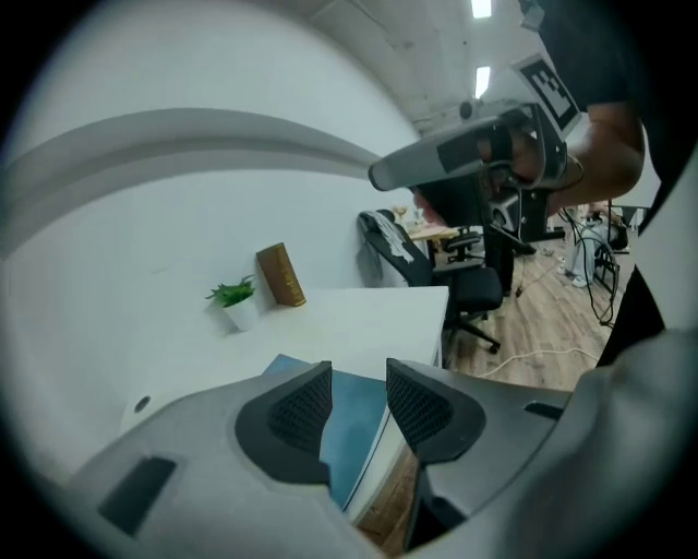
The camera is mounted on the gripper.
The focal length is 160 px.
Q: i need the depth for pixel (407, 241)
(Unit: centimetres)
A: Depth: 121.3 centimetres.
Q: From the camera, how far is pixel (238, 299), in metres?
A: 0.458 metres from the camera.
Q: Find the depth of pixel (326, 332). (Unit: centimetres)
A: It's roughly 37.3 centimetres from the lens.
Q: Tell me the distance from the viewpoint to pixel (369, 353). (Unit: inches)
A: The camera is 11.0 inches from pixel (369, 353).
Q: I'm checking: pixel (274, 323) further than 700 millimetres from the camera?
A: no
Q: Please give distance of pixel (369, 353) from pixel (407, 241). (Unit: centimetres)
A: approx 109.5 centimetres
